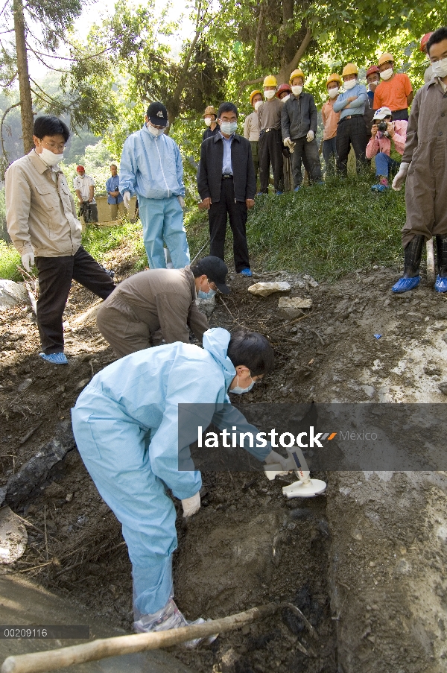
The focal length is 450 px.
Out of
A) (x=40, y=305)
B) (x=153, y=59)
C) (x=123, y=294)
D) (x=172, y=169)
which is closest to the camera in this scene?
(x=123, y=294)

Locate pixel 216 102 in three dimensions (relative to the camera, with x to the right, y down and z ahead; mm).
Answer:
(-190, -6275, 12070)

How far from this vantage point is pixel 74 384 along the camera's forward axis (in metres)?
3.86

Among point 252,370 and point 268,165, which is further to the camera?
point 268,165

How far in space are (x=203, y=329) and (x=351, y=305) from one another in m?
1.44

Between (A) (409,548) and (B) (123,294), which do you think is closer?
(A) (409,548)

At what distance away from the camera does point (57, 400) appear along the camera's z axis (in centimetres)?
371

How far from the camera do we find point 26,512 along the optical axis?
2928 mm

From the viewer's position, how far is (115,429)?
198cm

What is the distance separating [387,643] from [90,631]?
50.9 inches

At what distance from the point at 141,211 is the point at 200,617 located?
3786 mm

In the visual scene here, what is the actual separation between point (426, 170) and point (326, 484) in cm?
252

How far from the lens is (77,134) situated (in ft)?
31.7

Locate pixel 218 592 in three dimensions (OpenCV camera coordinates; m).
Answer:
(-0.02, 1.30, 2.28)

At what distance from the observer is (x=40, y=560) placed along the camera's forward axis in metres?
2.54

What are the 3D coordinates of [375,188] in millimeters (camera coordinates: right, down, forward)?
(2021, -1957, 5969)

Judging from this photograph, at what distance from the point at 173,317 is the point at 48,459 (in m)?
1.36

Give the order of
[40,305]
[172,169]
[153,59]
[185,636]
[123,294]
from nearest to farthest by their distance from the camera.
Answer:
[185,636], [123,294], [40,305], [172,169], [153,59]

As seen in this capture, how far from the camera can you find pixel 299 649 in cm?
204

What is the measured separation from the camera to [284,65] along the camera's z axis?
29.5ft

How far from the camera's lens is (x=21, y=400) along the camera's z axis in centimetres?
371

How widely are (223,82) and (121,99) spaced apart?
5.48m

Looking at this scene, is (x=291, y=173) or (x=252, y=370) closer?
(x=252, y=370)
